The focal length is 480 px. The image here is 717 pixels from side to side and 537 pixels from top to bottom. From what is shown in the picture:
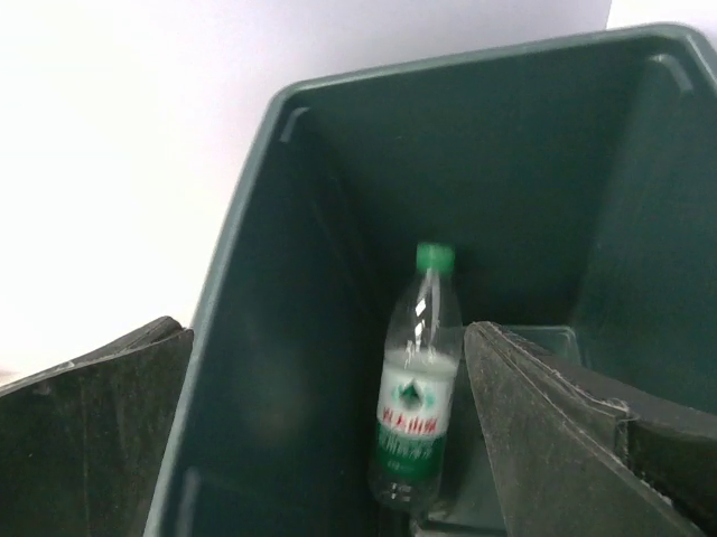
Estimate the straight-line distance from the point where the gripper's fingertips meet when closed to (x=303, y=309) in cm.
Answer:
18.0

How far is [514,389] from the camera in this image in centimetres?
11.1

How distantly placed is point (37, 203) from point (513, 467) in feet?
1.70

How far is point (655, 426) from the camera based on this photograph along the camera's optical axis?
0.07 meters

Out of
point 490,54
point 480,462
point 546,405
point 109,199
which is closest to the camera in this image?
point 546,405

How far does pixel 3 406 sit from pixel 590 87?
0.35 metres

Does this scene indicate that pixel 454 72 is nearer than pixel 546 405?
No

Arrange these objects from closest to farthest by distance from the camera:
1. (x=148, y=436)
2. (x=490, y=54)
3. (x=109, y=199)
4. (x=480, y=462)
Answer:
(x=148, y=436)
(x=490, y=54)
(x=480, y=462)
(x=109, y=199)

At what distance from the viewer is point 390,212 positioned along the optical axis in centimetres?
40.8

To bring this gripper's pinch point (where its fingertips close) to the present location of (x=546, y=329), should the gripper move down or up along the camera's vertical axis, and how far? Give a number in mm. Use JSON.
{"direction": "down", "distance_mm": 44}

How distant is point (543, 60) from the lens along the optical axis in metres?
0.31

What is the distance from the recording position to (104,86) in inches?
15.21

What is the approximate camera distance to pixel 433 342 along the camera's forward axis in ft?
1.23

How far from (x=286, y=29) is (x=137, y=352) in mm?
335

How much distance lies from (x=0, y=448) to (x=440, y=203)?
368 millimetres

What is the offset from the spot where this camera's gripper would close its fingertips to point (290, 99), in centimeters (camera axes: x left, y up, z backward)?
(3.7, 13.6, -18.6)

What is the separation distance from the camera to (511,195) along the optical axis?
39.2cm

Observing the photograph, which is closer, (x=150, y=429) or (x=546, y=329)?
(x=150, y=429)

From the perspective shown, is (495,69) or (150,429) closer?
(150,429)

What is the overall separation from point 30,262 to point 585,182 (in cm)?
57.3

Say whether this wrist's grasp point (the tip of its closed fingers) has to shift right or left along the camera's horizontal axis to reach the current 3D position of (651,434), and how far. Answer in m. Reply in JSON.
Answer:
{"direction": "right", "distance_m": 0.049}

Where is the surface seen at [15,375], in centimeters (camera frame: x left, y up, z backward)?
(50.5, -15.7, -67.9)

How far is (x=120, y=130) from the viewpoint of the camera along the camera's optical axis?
1.374 feet

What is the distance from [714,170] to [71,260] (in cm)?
58.8

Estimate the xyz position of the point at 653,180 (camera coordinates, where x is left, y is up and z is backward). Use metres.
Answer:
(-0.191, 0.057, -0.321)

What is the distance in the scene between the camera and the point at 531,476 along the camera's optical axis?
10.2 centimetres

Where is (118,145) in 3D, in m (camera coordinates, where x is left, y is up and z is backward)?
(0.221, 0.113, -0.430)
